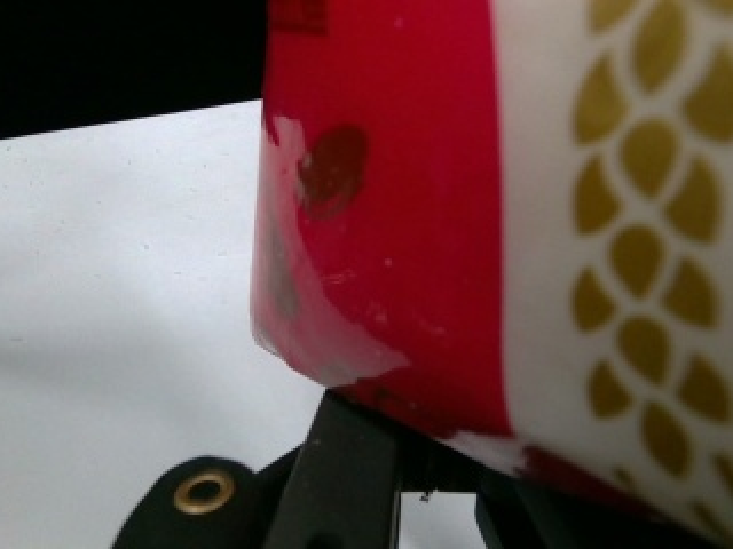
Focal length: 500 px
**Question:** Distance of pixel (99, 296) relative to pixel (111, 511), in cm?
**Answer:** As the crow flies, pixel (111, 511) to pixel (99, 296) is 10.4 cm.

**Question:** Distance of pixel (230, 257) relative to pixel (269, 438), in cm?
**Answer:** As the crow flies, pixel (269, 438) to pixel (230, 257) is 10.5 cm.

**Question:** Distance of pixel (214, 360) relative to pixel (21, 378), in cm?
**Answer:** As the crow flies, pixel (21, 378) to pixel (214, 360) is 7.0 cm.

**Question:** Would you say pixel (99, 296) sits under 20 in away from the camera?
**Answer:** Yes.

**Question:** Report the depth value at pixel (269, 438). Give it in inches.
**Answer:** The distance from the camera to pixel (269, 438) is 6.7 in.

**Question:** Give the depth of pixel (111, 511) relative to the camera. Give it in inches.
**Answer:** The camera sees pixel (111, 511) at a depth of 5.8 in.

